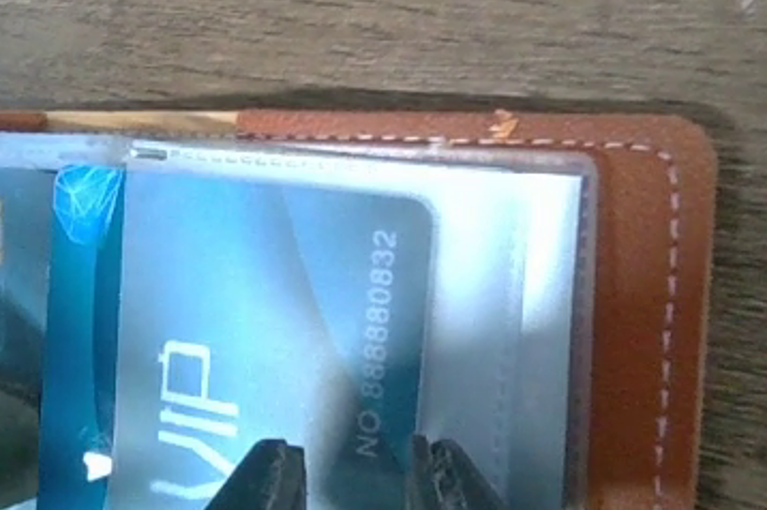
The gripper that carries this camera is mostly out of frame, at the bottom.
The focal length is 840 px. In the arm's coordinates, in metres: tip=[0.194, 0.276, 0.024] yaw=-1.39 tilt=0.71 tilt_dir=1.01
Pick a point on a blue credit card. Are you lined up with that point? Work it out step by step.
Blue credit card: at (264, 309)
Where the gripper would land, going straight down: (365, 487)
Error right in the picture ≈ -0.014 m
Error up in the picture ≈ 0.020 m
Picture right, in the arm's axes = (cos(yaw), sin(yaw)) = (cos(-1.39), sin(-1.39)) = (0.180, -0.984)
Picture up, in the arm's axes = (-sin(yaw), cos(yaw)) = (0.984, 0.180)
Move = error right × picture right + error up × picture up = -0.014 × (0.180, -0.984) + 0.020 × (0.984, 0.180) = (0.017, 0.017) m
Goal = tip + move = (0.194, 0.276) + (0.017, 0.017) = (0.211, 0.293) m
Length of the move = √(0.017² + 0.017²) = 0.024 m
Lined up (within 0.02 m)? 0.024 ≥ 0.02, so no
